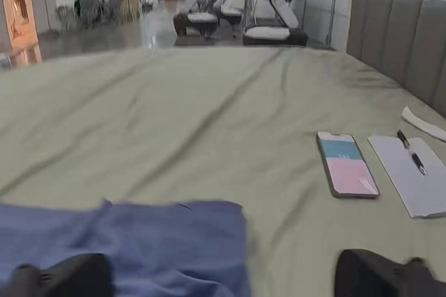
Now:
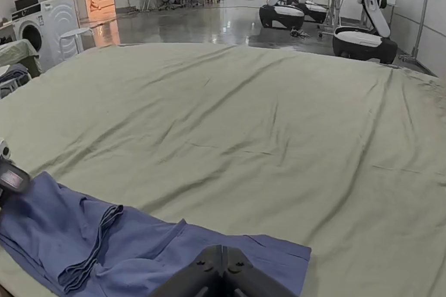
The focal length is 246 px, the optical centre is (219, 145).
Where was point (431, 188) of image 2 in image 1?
[293, 138]
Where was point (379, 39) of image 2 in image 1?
[287, 31]
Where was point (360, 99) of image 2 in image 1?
[231, 75]
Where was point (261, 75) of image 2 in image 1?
[138, 70]
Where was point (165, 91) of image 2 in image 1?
[47, 96]
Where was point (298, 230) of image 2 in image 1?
[118, 190]
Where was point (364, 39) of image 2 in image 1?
[272, 32]
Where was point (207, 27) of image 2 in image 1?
[128, 43]
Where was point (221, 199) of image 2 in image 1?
[61, 171]
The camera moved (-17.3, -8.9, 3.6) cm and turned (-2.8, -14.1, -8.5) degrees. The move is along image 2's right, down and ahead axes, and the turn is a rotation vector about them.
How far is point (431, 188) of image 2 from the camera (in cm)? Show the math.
Match in image 1: (293, 138)
Lens distortion: too large to triangulate
Depth by eye ≈ 36.3 cm
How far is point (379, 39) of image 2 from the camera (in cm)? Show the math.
Match in image 1: (287, 31)
Lens distortion: too large to triangulate
Depth by eye ≈ 208.7 cm
